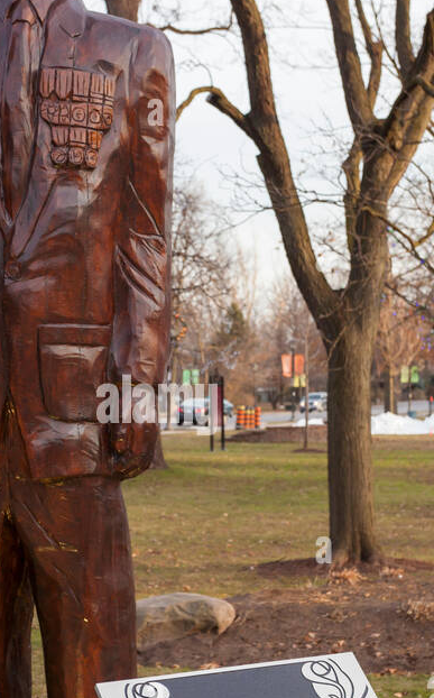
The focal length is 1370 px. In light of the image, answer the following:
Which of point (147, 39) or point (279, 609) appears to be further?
point (279, 609)

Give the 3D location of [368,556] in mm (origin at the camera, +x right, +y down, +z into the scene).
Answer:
(1452, 1983, 13069)

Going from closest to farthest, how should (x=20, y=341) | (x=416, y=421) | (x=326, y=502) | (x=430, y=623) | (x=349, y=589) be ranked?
(x=20, y=341)
(x=430, y=623)
(x=349, y=589)
(x=326, y=502)
(x=416, y=421)

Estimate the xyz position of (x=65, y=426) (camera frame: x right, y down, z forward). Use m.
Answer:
(-0.40, 0.20, 3.59)

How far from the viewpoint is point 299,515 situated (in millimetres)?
19054

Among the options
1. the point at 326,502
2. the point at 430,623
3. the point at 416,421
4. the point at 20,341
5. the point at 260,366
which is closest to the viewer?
the point at 20,341

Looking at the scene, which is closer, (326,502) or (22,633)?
(22,633)

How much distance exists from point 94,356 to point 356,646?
6.20 meters

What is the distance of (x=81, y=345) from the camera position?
11.9 ft

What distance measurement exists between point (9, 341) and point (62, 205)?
1.26 ft

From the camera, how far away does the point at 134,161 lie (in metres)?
3.80

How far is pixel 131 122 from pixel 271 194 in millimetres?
9031

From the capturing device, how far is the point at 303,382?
4497 cm

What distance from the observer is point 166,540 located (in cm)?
1623

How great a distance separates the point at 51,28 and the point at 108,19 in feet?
0.66

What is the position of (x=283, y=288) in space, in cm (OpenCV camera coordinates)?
(346, -311, 7245)

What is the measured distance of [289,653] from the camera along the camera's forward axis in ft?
29.9

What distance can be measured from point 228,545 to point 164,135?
40.1 feet

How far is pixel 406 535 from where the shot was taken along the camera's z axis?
16.5 metres

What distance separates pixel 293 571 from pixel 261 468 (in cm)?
1375

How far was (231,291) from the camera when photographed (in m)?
37.1

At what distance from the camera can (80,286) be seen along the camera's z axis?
12.0 ft

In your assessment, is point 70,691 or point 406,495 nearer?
point 70,691
